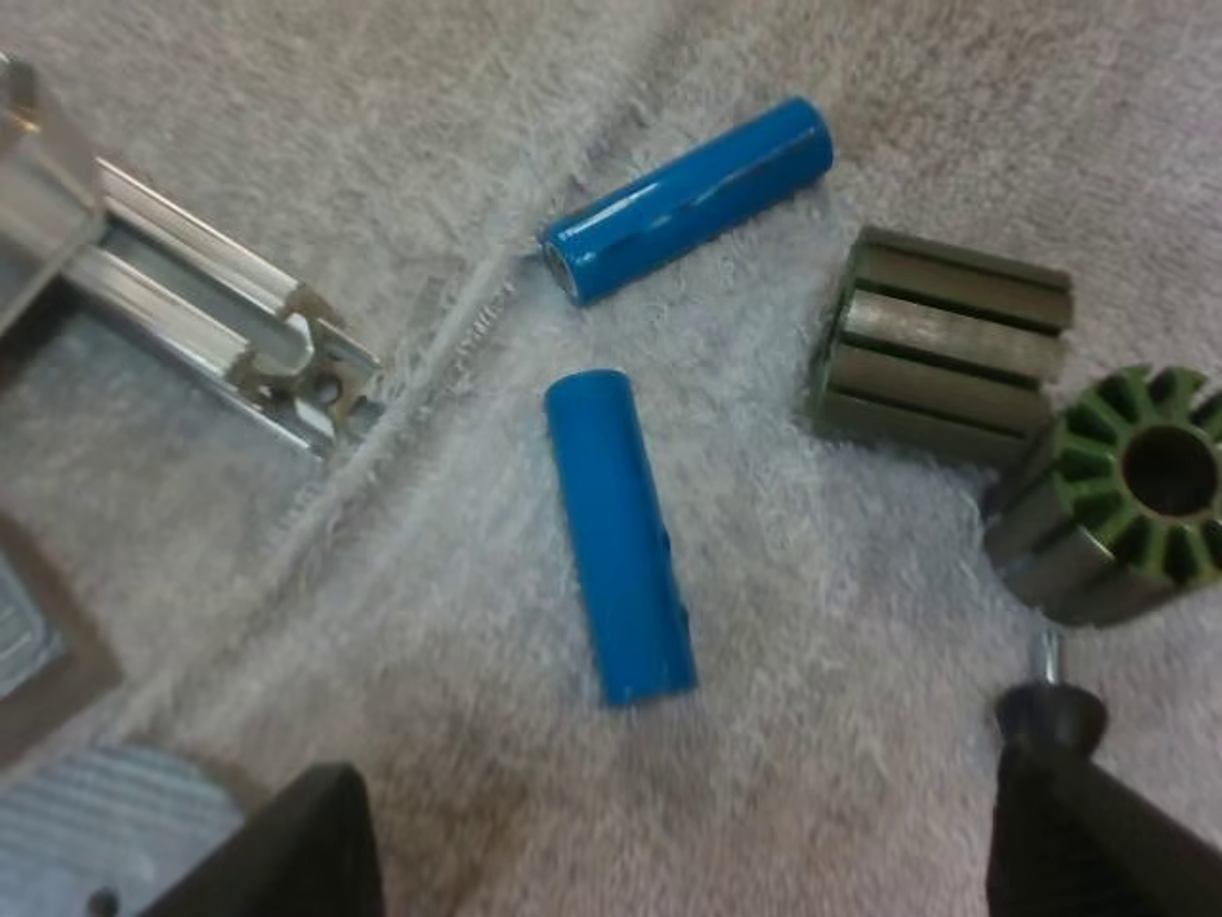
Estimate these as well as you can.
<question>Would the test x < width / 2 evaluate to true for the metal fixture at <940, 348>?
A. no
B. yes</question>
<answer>A. no</answer>
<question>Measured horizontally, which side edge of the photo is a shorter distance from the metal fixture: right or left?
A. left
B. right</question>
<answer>B. right</answer>
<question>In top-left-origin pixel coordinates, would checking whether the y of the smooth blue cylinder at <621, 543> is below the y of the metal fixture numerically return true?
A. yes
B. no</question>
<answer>B. no</answer>
